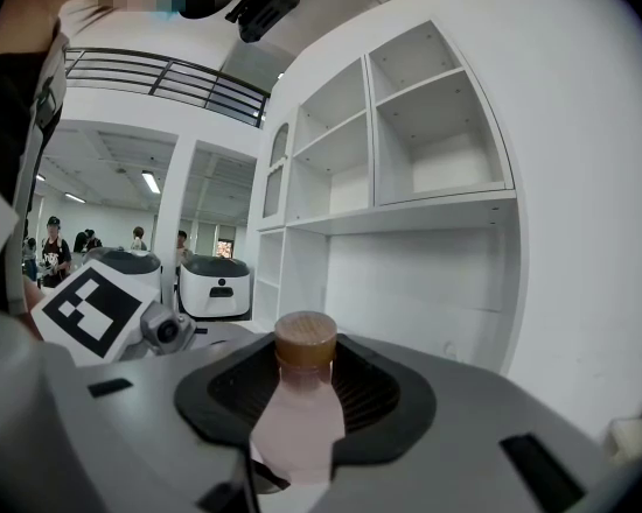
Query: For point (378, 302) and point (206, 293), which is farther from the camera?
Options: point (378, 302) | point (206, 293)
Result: point (206, 293)
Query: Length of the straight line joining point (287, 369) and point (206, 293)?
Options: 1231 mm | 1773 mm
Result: 1231 mm
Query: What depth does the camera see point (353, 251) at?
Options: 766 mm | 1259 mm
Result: 766 mm
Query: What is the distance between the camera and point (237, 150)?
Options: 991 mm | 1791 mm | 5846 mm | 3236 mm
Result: 1791 mm
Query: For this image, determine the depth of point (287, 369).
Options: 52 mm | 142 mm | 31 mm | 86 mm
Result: 86 mm
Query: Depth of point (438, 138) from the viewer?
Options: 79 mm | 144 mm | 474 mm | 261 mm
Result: 474 mm
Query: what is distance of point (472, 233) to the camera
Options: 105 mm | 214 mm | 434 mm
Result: 434 mm
